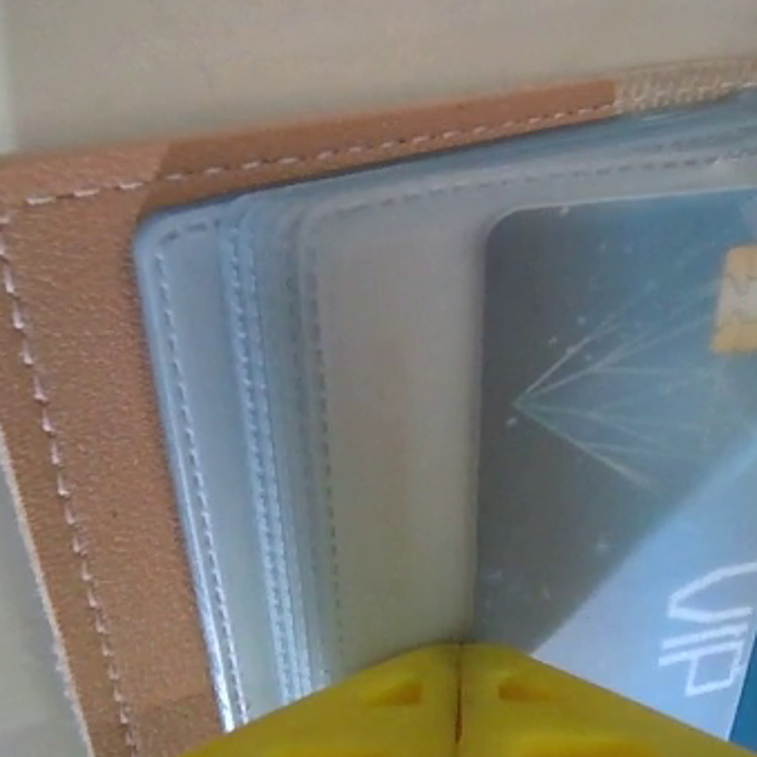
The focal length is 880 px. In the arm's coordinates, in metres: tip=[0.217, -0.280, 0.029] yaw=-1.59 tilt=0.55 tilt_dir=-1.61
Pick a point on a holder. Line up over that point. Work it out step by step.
Holder: at (43, 411)
Where the gripper would land: (401, 618)
Offset right in the picture ≈ -0.032 m
Offset up in the picture ≈ 0.040 m
Picture right, in the arm's axes = (cos(yaw), sin(yaw)) = (cos(-1.59), sin(-1.59)) = (-0.019, -1.000)
Picture up, in the arm's axes = (-sin(yaw), cos(yaw)) = (1.000, -0.019)
Move = offset right × picture right + offset up × picture up = -0.032 × (-0.019, -1.000) + 0.040 × (1.000, -0.019) = (0.041, 0.031) m
Target = tip + move = (0.217, -0.280) + (0.041, 0.031) = (0.258, -0.249) m
Length of the move = √(0.041² + 0.031²) = 0.051 m
Lined up to begin with (within 0.02 m)? 0.051 ≥ 0.02, so no
